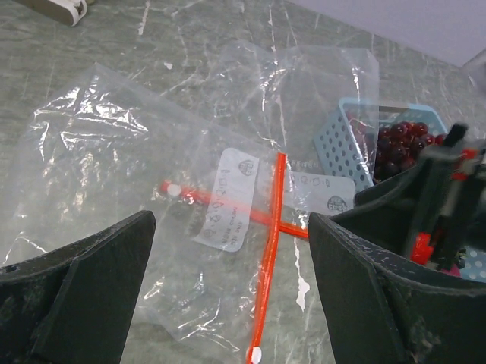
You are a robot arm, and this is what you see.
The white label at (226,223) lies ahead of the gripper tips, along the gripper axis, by 11.2 cm.
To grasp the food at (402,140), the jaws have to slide right.
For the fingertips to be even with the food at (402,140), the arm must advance 21.7 cm.
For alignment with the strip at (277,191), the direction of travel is right.
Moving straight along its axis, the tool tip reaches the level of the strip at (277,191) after 16.9 cm.
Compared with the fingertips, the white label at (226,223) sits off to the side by 2.1 cm to the left.
